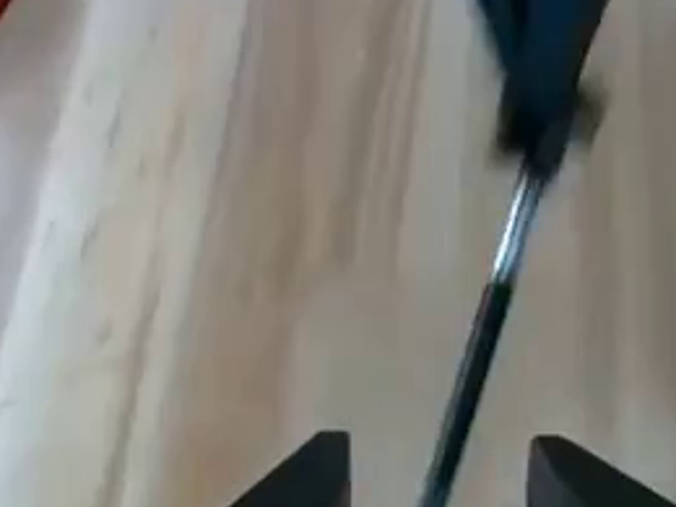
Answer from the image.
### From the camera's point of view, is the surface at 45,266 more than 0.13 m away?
Yes.

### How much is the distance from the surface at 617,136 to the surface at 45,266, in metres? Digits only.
0.18

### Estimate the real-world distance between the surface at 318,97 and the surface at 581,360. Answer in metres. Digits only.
0.12

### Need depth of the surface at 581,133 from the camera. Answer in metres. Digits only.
0.24

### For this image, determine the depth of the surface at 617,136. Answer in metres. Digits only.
0.24

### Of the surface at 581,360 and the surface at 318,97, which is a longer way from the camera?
surface at 318,97

